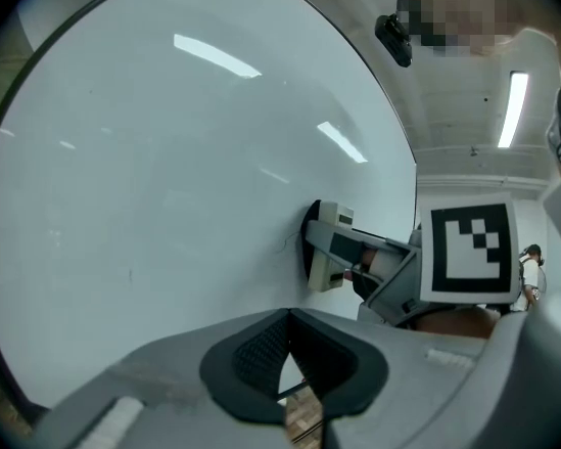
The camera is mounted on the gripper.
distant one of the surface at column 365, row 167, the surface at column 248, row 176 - The surface at column 365, row 167.
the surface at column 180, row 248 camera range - 5.0 inches.
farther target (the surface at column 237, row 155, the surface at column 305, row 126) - The surface at column 305, row 126.
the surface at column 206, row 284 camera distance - 5.6 inches.
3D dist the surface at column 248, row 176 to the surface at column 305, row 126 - 4.9 inches.
